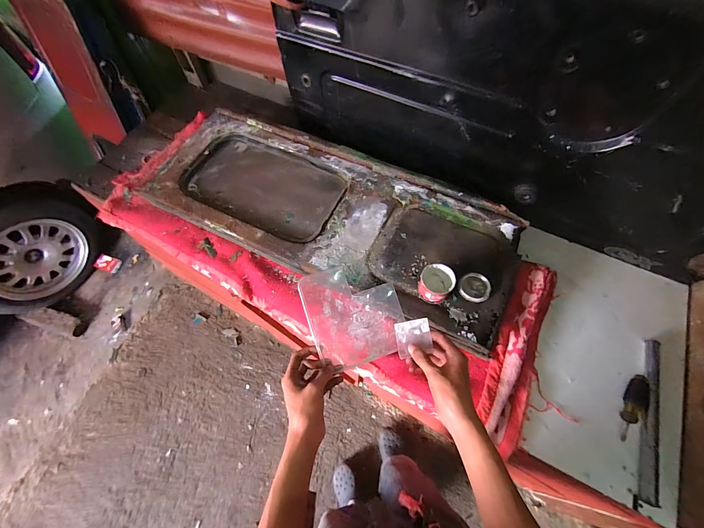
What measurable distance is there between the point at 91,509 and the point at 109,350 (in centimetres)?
64.1

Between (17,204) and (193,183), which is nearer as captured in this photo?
(193,183)

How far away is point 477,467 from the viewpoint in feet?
1.284

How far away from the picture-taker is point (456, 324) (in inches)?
27.02

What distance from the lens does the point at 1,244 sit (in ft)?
4.267

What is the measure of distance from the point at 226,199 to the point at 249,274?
227mm

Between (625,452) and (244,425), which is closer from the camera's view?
(625,452)

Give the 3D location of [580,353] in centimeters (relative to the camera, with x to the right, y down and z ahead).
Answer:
(53.4, 20.9, 72.9)

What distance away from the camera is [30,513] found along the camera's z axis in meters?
1.138

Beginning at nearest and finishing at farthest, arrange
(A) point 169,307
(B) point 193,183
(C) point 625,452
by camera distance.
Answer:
(C) point 625,452, (B) point 193,183, (A) point 169,307

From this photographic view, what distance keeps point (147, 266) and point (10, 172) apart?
655 mm

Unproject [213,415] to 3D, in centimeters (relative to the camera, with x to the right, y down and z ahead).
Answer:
(-56.8, 62.4, 128.4)

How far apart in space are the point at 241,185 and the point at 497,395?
2.738 feet

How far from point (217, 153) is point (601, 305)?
111.1 centimetres

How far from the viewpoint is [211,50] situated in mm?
1013

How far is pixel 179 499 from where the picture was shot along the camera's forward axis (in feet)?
3.794

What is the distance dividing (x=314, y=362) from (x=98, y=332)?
5.107ft

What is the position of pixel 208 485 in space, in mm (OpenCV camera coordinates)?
(-539, 833, 1174)

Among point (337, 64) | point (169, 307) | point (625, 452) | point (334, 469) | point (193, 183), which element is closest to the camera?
point (625, 452)

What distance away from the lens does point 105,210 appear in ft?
3.076

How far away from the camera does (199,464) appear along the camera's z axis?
1.209 m

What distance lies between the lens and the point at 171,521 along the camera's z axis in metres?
1.133

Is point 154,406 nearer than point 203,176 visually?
No
